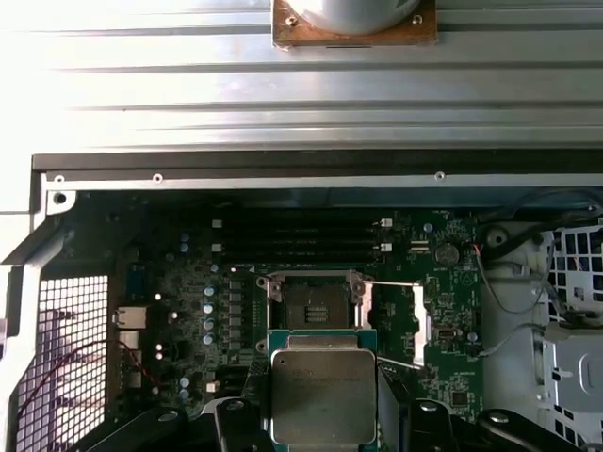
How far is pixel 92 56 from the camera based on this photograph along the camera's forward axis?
36.2 cm

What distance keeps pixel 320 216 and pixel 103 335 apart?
0.198 meters

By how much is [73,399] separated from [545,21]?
51.1cm

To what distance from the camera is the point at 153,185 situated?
0.182 meters

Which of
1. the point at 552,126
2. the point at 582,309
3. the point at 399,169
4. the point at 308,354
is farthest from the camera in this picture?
the point at 552,126

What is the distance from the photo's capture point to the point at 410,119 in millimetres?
352

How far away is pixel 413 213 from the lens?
32.8 cm

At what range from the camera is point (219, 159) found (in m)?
0.182

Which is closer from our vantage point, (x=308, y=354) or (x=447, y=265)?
(x=308, y=354)

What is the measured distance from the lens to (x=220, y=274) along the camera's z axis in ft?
1.069

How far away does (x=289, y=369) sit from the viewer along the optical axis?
14.4 centimetres

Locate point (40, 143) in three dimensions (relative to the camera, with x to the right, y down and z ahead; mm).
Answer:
(-252, -84, 356)

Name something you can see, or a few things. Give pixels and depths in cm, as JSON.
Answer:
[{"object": "cpu cover", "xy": [421, 315], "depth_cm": 26.5}]

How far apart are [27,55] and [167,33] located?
14.0 cm

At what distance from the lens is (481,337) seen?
1.042ft

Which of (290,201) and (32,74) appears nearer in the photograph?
(290,201)

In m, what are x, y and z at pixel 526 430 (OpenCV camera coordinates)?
(0.060, 0.053, 0.098)

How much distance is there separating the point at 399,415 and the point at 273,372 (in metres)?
0.054
